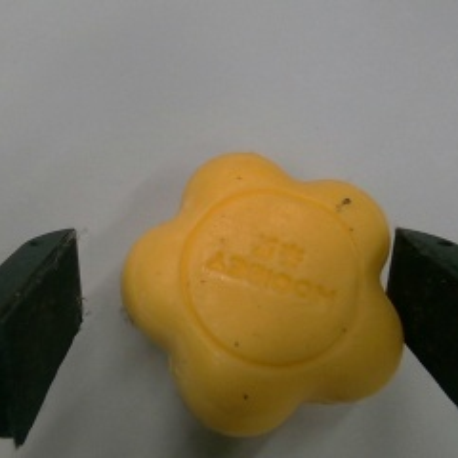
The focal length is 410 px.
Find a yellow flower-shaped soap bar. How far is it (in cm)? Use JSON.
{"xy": [252, 289], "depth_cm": 8.5}
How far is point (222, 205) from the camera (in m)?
0.092
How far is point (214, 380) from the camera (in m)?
0.080
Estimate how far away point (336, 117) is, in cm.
14.1
